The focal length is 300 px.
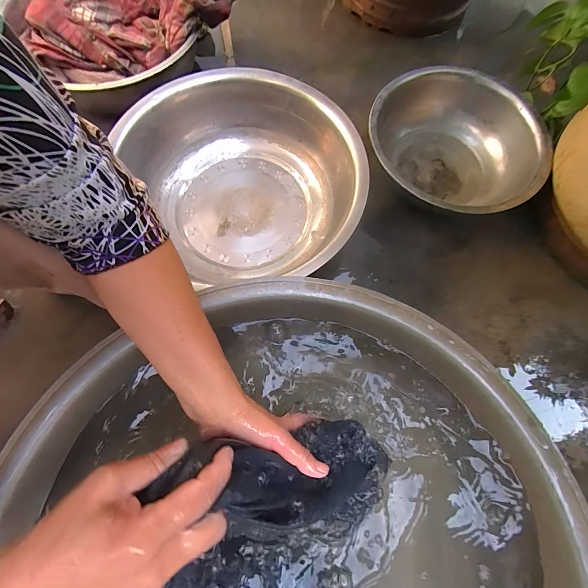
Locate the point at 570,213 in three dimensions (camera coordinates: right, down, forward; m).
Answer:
(0.436, -0.127, 0.470)

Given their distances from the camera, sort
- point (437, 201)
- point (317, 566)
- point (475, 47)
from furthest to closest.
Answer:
point (475, 47), point (437, 201), point (317, 566)

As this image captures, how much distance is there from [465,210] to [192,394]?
0.487 meters

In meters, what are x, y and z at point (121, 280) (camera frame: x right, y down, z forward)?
(-0.145, -0.011, 0.249)

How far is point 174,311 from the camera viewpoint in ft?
0.863

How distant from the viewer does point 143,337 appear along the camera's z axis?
265 millimetres

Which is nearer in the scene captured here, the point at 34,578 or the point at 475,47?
the point at 34,578

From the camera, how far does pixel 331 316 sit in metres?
0.379

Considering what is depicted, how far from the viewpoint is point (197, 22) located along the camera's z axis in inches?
20.74

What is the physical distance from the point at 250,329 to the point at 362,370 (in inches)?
5.96

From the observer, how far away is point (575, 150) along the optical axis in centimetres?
46.3

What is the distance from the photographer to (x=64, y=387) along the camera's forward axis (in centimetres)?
31.8

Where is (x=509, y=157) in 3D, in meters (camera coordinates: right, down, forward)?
(0.408, -0.258, 0.565)

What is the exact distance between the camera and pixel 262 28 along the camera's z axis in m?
0.709

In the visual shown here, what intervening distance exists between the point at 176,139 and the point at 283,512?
0.609 metres

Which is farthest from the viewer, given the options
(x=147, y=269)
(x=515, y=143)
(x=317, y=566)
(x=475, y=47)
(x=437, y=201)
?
(x=475, y=47)

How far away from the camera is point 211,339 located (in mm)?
285

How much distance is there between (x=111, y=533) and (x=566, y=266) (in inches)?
28.51

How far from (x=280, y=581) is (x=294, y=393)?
7.01 inches

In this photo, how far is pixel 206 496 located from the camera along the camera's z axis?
19.8cm

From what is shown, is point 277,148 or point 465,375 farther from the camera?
point 277,148

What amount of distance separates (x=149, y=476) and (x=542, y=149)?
28.37 inches

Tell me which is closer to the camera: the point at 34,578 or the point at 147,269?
the point at 34,578
